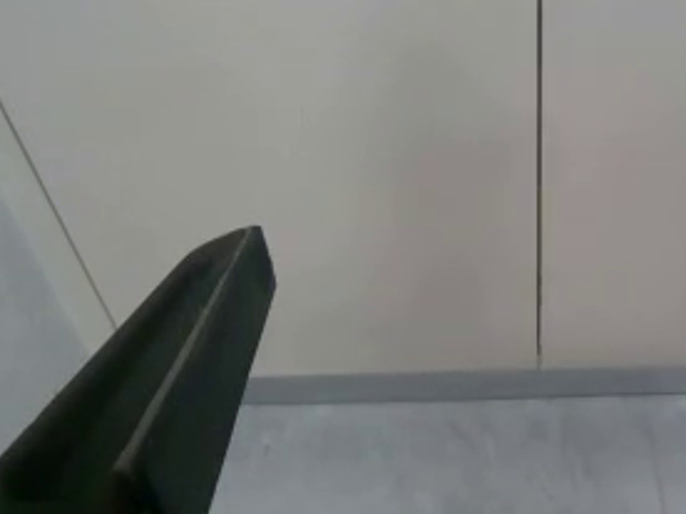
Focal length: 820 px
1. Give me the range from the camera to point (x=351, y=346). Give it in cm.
I'd say 83 centimeters.
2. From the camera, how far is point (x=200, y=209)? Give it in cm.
It's about 72 centimeters away.
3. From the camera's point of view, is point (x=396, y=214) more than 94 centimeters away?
Nope.
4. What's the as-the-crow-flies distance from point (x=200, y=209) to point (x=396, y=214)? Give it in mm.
Estimated: 165 millimeters.
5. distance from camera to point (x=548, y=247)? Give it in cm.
Looks like 71 centimeters.
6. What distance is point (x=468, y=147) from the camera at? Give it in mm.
About 644 millimeters from the camera.
